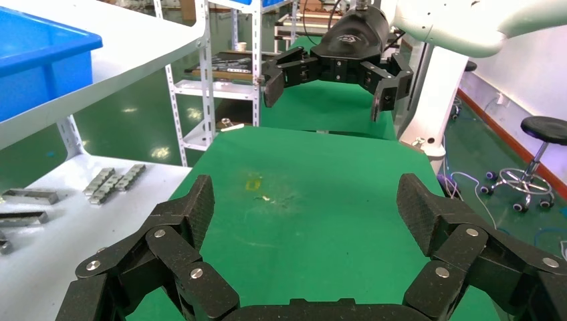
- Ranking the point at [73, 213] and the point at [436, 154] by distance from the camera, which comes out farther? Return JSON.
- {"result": "point at [436, 154]"}
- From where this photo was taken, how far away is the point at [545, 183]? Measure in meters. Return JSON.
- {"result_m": 2.26}
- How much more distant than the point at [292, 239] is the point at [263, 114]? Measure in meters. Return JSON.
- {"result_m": 0.97}
